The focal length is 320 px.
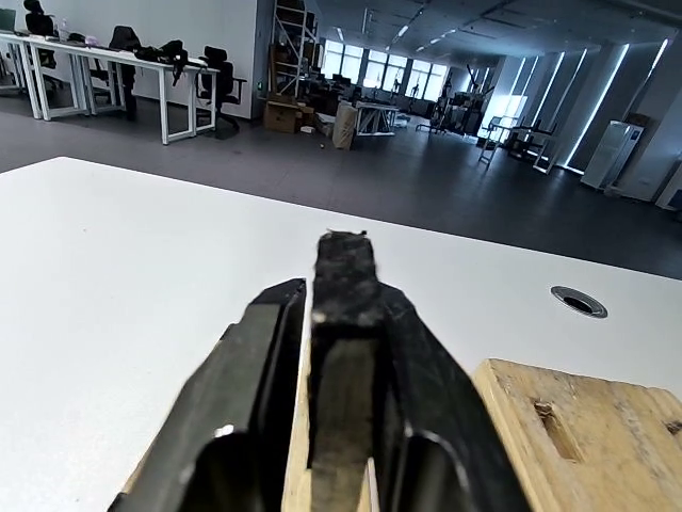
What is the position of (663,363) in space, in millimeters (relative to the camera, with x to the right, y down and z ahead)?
(295, 83, 294)

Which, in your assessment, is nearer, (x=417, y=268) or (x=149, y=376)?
(x=149, y=376)

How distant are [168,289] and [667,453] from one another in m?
0.338

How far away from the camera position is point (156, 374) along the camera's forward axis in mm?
190

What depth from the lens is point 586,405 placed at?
194mm

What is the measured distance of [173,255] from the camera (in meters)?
0.297

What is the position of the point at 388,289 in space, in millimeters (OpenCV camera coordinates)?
(12, 4, 83)

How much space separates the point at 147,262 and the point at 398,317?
277 millimetres

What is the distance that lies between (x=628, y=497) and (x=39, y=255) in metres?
0.415

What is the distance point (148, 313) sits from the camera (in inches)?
9.08

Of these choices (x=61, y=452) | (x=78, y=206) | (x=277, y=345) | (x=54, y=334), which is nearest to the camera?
(x=277, y=345)

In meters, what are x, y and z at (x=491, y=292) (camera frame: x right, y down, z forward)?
(0.161, 0.021, 0.348)

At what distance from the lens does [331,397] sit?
0.214 feet

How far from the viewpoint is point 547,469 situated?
0.152 metres

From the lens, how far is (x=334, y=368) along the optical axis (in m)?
0.062

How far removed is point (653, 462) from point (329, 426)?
205 mm

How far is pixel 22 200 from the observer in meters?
0.331

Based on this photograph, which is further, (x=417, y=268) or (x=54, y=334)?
(x=417, y=268)

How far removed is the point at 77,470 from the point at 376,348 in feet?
0.541

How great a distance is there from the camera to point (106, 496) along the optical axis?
136 millimetres

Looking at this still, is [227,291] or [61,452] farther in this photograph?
[227,291]

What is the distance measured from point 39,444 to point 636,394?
341 millimetres

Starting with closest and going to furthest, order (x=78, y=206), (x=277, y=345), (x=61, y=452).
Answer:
(x=277, y=345)
(x=61, y=452)
(x=78, y=206)
